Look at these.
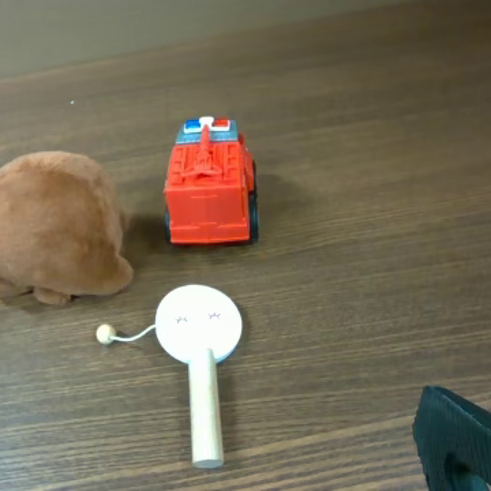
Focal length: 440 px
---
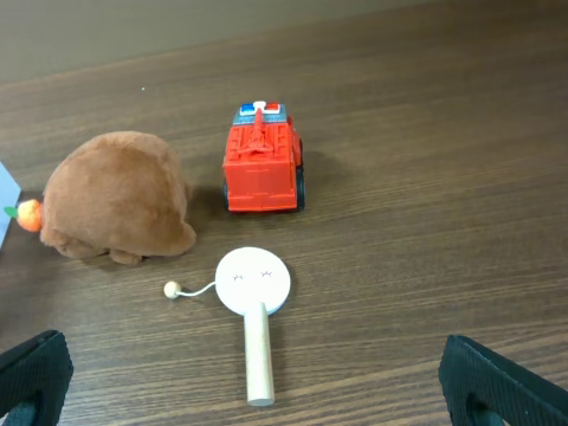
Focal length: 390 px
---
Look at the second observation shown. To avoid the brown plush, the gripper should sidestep right.
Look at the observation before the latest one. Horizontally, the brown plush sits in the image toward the left.
